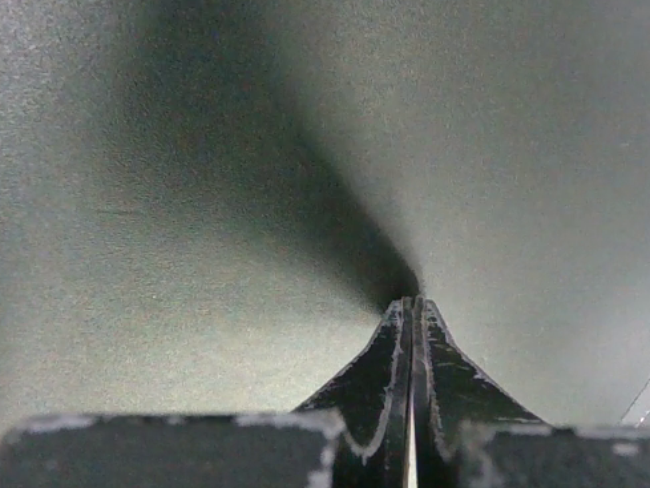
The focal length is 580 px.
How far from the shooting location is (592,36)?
114 mm

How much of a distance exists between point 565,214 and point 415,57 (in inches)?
2.46

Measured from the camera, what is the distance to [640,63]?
120 millimetres

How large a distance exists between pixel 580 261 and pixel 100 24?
128 mm

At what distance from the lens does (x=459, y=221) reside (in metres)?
0.135

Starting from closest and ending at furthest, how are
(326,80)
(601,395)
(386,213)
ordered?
(326,80) < (386,213) < (601,395)

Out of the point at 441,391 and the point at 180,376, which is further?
the point at 180,376

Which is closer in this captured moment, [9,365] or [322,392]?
[322,392]

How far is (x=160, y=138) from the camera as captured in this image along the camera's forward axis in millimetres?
107

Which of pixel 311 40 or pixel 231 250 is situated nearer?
pixel 311 40

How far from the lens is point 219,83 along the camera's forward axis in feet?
0.341

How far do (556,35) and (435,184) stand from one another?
1.58 inches

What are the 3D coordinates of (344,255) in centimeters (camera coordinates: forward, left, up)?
(13.3, -0.5, -0.3)

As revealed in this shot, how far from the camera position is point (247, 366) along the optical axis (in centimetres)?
14.9

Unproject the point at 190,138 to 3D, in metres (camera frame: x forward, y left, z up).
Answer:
(0.109, 0.024, 0.019)

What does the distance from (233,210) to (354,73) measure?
36mm

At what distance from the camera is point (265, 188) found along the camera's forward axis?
0.387ft

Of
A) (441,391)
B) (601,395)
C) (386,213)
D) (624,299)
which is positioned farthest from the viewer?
(601,395)

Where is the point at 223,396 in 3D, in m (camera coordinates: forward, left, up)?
(0.154, 0.025, -0.039)

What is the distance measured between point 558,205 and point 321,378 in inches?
3.09

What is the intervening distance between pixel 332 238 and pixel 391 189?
0.017 metres

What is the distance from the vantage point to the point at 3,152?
0.102 m

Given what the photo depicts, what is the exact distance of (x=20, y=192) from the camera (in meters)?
0.106
